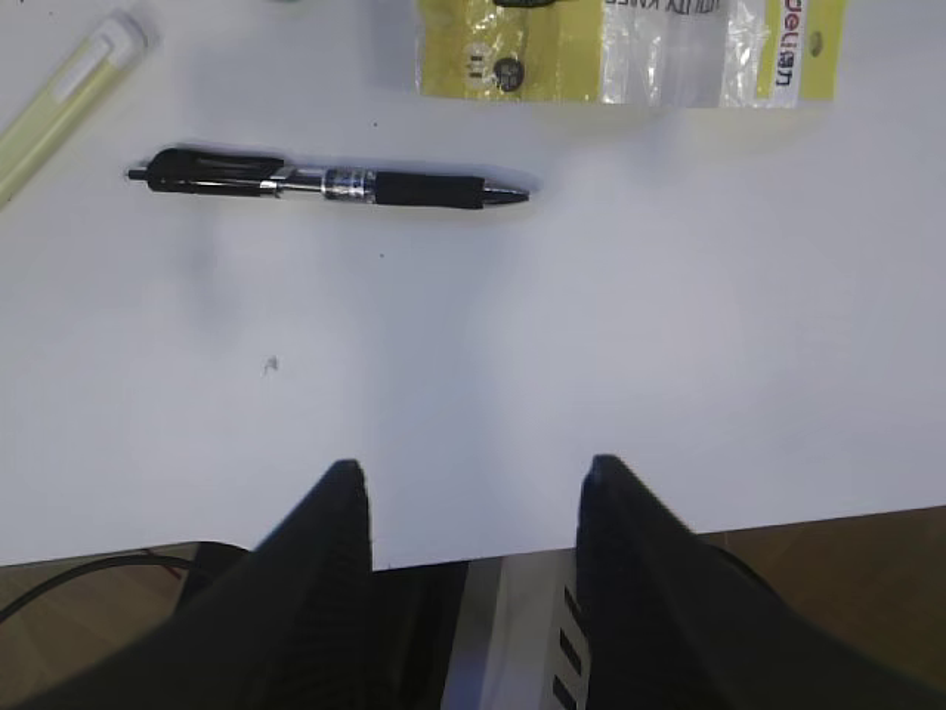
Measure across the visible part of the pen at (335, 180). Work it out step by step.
Real size ≈ 14.7 cm
Opposite edges: (135, 167), (527, 194)
Size in the image = √((527 − 135)² + (194 − 167)²) = 393 px
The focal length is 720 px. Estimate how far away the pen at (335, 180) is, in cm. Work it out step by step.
Distance = focal length × real size ÷ size in the image = 720 × 14.7 ÷ 393 = 26.9 cm
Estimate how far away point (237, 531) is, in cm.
31.2
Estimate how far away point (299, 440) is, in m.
0.30
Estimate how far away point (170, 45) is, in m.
0.26
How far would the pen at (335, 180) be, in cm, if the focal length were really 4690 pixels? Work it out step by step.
Distance = focal length × real size ÷ size in the image = 4690 × 14.7 ÷ 393 = 175.4 cm
